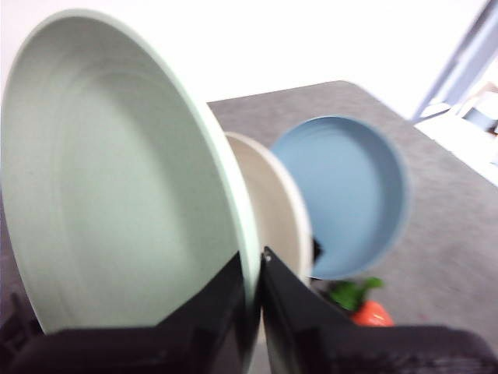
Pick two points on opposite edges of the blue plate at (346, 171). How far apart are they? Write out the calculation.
True size ≈ 18.9 cm
Edges: (324, 117), (371, 264)
Size in pixels = √((371 - 324)² + (264 - 117)²) = 154 px
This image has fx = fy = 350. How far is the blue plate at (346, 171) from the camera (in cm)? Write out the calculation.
Distance = focal length × true size / size in pixels = 350 × 18.9 / 154 = 43.0 cm
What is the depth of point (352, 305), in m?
0.43
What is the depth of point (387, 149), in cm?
40.3
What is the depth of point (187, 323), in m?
0.08
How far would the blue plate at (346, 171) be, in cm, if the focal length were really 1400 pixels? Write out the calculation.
Distance = focal length × true size / size in pixels = 1400 × 18.9 / 154 = 171.8 cm
